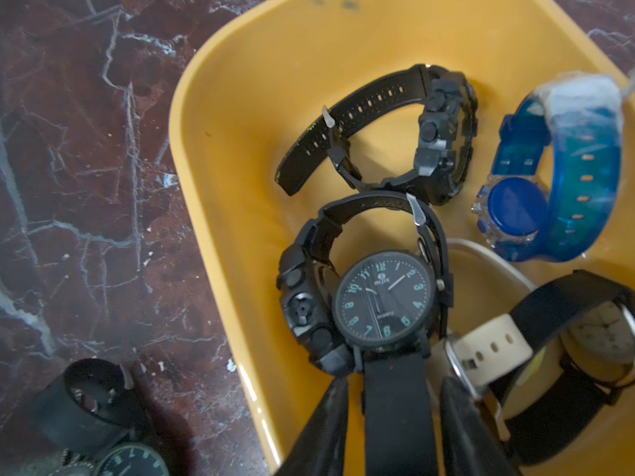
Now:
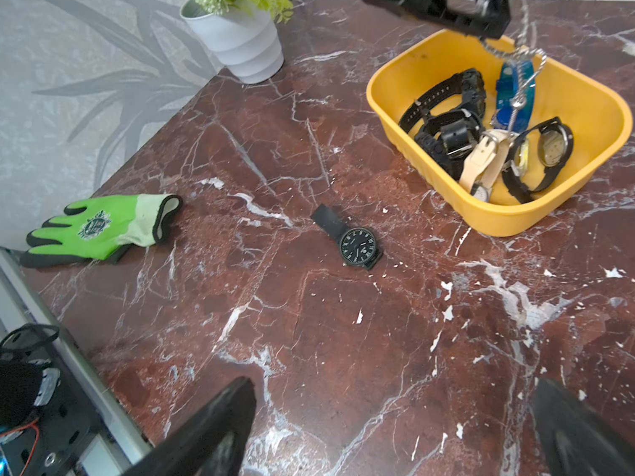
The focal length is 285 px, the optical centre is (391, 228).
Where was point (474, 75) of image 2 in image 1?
[453, 104]
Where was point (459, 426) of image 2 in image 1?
out of view
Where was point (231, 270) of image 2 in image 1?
out of view
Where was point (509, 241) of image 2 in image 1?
out of view
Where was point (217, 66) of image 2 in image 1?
out of view
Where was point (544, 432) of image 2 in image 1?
on the gripper
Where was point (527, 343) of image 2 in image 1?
out of view
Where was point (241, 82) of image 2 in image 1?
out of view
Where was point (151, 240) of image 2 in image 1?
out of view
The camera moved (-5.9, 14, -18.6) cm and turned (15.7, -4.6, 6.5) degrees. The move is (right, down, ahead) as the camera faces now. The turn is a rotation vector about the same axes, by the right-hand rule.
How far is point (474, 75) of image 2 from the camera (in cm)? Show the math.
Same point in image 1: (453, 104)
Lens distortion: small, but non-square pixels can throw off triangulation
Estimated depth ≈ 31.5 cm
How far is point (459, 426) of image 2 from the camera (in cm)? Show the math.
Same point in image 1: out of view, so can't triangulate
Estimated depth ≈ 21.6 cm
